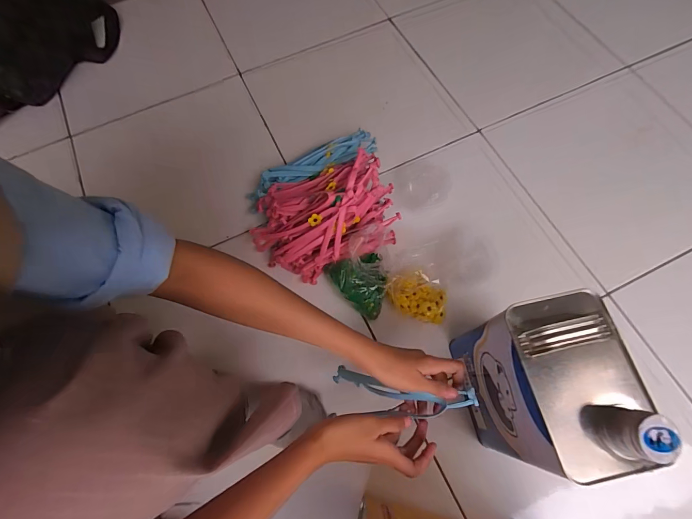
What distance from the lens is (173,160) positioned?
0.741m

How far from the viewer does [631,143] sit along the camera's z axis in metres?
0.788

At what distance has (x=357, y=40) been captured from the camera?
0.852 meters

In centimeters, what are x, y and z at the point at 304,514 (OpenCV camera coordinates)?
(-6.4, 39.1, 53.5)

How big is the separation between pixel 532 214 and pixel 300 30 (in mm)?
861

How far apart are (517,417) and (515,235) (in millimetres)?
443

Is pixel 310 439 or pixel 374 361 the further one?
pixel 374 361

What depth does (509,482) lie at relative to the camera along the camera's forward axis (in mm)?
487

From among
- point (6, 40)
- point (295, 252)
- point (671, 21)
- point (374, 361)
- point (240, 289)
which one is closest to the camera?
point (240, 289)

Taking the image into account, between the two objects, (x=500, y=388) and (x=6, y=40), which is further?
(x=6, y=40)

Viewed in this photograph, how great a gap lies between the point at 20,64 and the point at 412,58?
84.2 centimetres

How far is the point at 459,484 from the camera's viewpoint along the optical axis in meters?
0.512

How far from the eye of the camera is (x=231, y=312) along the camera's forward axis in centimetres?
34.9

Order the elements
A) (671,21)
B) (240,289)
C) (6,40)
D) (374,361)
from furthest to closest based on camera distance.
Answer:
(671,21) > (6,40) > (374,361) > (240,289)

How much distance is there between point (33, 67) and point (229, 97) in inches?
15.65

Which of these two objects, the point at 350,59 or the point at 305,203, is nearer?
the point at 305,203

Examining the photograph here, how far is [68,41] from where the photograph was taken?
29.22 inches

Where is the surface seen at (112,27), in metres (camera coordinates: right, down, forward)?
(-0.596, -0.594, 0.894)

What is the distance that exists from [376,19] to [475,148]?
41.1cm

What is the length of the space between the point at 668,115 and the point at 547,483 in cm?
78.9

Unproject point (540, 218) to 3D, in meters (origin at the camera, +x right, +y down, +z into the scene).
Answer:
(0.394, -0.083, 0.707)

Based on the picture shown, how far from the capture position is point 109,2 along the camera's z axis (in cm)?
84.8

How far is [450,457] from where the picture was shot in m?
0.526
